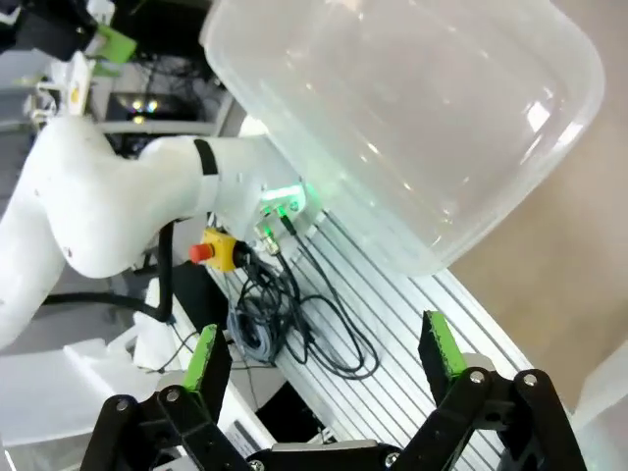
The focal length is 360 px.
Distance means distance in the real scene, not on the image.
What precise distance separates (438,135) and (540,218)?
120mm

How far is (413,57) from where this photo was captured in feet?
1.02

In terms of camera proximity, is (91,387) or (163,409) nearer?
(163,409)

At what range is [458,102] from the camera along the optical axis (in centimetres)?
29.1

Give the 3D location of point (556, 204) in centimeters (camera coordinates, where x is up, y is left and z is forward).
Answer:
(3.1, -19.8, 24.9)

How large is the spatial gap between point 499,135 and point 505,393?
24.6 centimetres

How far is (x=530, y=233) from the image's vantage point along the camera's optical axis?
267 mm

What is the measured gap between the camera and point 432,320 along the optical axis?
13.4 cm

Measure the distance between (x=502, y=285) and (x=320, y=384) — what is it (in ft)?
1.49

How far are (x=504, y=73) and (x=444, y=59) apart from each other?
6.2cm

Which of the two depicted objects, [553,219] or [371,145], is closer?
[553,219]

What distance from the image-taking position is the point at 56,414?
639 millimetres

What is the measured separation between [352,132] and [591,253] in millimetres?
266

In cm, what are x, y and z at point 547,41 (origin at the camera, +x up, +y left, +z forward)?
(17.2, -19.5, 22.4)

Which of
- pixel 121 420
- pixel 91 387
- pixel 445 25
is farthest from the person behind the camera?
pixel 91 387

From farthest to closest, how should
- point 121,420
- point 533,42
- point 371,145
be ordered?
point 371,145, point 533,42, point 121,420

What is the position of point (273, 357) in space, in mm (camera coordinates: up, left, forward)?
(-224, 88, 664)

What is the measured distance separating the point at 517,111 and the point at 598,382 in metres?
0.25

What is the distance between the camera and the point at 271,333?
0.63 metres

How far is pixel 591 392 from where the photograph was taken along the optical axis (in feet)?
0.76

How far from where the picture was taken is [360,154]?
365 mm

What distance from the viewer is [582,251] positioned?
0.780 ft

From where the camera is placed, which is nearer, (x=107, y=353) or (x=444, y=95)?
(x=444, y=95)
